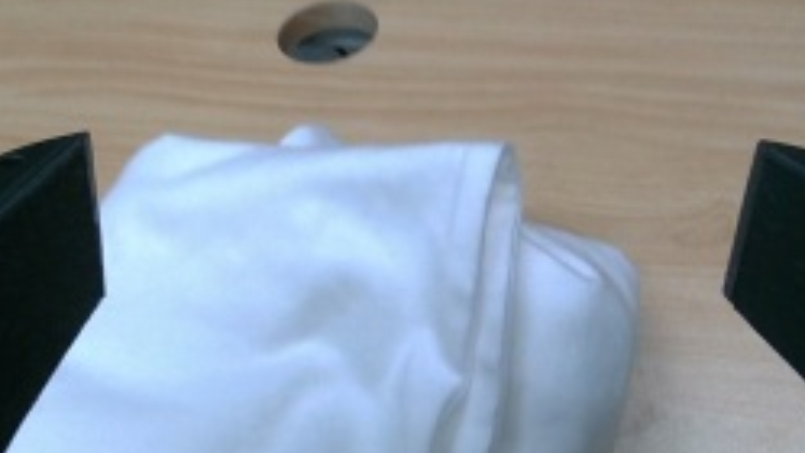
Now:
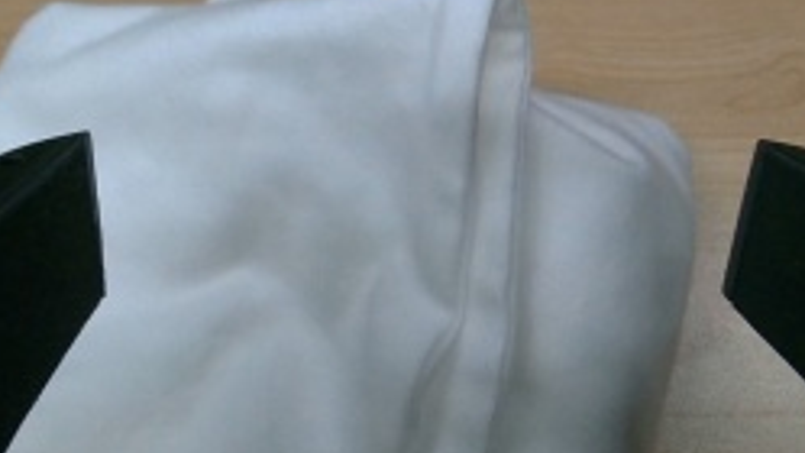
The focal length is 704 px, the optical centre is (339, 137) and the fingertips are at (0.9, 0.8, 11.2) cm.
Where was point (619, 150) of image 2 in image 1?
[582, 270]
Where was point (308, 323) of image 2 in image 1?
[357, 384]
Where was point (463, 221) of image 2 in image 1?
[472, 314]
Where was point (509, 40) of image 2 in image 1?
[507, 189]
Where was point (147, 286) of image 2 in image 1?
[238, 353]
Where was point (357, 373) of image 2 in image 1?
[393, 420]
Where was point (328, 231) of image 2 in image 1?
[375, 316]
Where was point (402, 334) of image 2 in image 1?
[427, 391]
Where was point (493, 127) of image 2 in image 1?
[494, 250]
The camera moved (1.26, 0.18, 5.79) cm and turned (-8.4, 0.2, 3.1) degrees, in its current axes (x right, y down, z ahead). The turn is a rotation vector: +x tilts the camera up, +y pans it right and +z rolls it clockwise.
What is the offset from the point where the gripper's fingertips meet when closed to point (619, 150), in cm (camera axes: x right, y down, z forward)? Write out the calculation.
Match in image 1: (582, 270)
Lens distortion: small
With the camera's turn undone = (582, 270) rotated by (8.4, -0.2, -3.1) degrees = (580, 152)
Parallax in x = 580 - 619 = -39 px
Pixels from centre = 580 - 339 = 241 px
Depth = (focal length * move right - pixels from centre * move ahead) / parallax = (704 * 1.26 - 241 * 5.79) / (-39) = (887.04 - 1395.39) / (-39) = -508.35 / (-39) = 13.0 cm
Right of the camera = (x - centre x) * depth / focal length = (619 - 339) * 13.0 / 704 = 5.2 cm
Down from the camera = (y - centre y) * depth / focal length = (150 - 137) * 13.0 / 704 = 0.2 cm
From the fingertips = (right, down, depth) - fingertips = (5.2, 0.2, 13.0) - (0.9, 0.8, 11.2) = (4.3, -0.6, 1.8) cm
Between the fingers? no
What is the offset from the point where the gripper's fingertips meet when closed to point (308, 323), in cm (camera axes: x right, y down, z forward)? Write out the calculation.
Match in image 1: (357, 384)
Lens distortion: small
With the camera's turn undone = (357, 384) rotated by (8.4, -0.2, -3.1) degrees = (364, 272)
Parallax in x = 364 - 308 = 56 px
Pixels from centre = 364 - 339 = 25 px
Depth = (focal length * move right - pixels from centre * move ahead) / parallax = (704 * 1.26 - 25 * 5.79) / 56 = (887.04 - 144.75) / 56 = 742.29 / 56 = 13.3 cm
Right of the camera = (x - centre x) * depth / focal length = (308 - 339) * 13.3 / 704 = -0.6 cm
Down from the camera = (y - centre y) * depth / focal length = (323 - 137) * 13.3 / 704 = 3.5 cm
From the fingertips = (right, down, depth) - fingertips = (-0.6, 3.5, 13.3) - (0.9, 0.8, 11.2) = (-1.5, 2.7, 2.1) cm
Between the fingers? no
